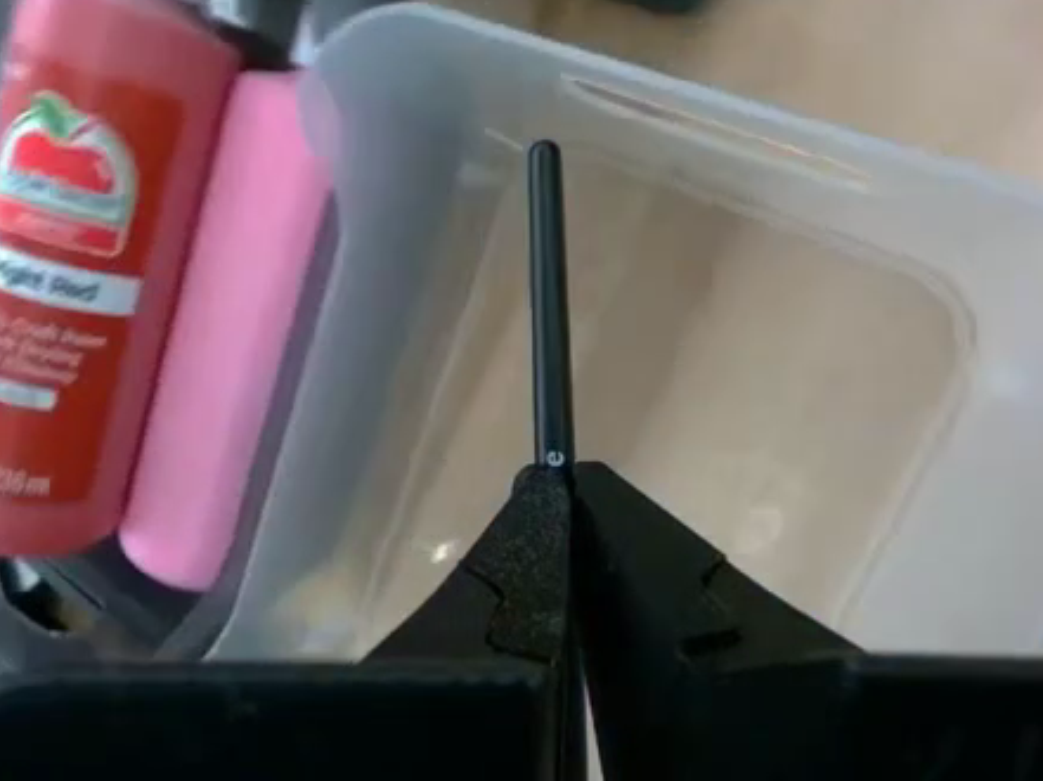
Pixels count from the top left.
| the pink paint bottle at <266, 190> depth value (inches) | 7.0 |
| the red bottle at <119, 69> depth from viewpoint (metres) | 0.164 |
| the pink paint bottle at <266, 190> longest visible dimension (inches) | 5.2 |
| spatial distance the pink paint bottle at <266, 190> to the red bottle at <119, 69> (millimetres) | 39 |
